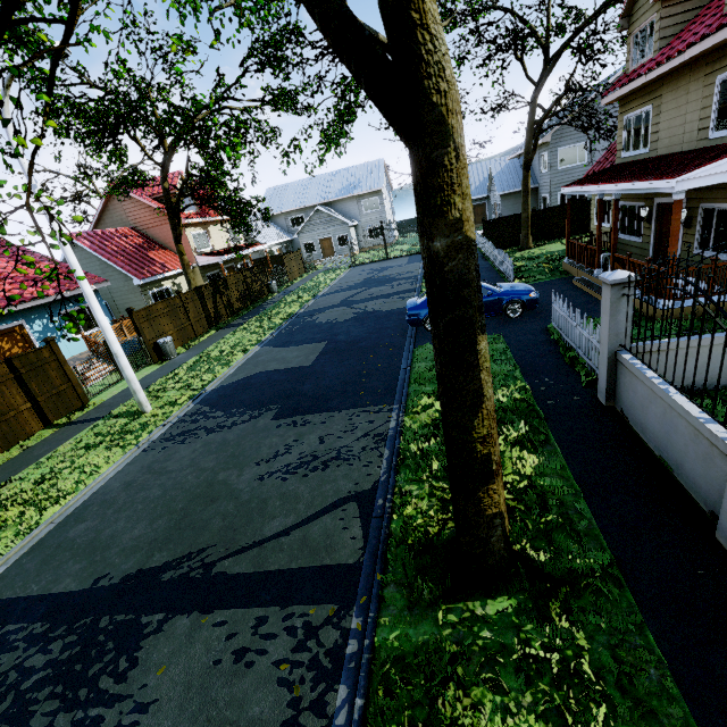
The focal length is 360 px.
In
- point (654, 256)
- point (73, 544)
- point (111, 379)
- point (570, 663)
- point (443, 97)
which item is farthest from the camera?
point (111, 379)

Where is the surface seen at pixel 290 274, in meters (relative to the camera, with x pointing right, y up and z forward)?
(-6.52, 7.93, 32.34)

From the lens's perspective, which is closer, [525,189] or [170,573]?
[170,573]

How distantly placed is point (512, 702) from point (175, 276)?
2784 centimetres

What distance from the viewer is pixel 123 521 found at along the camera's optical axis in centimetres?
695

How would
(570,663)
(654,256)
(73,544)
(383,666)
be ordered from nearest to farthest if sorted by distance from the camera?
1. (570,663)
2. (383,666)
3. (73,544)
4. (654,256)

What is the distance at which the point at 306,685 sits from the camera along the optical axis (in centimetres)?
386

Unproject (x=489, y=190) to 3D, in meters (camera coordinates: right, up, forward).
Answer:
(12.72, 17.56, 36.84)

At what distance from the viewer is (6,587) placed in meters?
6.02

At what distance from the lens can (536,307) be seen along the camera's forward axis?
12.3m

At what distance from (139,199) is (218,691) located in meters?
29.0

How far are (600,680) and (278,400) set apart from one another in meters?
8.74

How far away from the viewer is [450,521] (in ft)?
17.5

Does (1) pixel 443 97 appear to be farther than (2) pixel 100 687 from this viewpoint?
No

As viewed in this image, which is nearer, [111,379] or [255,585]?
[255,585]

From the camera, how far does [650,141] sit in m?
12.2

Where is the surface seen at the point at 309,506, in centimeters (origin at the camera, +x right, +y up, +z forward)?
(-94, -247, 630)

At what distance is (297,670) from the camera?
4.00 meters

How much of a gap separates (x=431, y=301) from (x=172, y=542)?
5978mm

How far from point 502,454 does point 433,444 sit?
4.18 ft

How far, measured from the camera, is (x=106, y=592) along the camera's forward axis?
18.0 ft

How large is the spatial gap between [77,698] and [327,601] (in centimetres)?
299

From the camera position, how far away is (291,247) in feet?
145
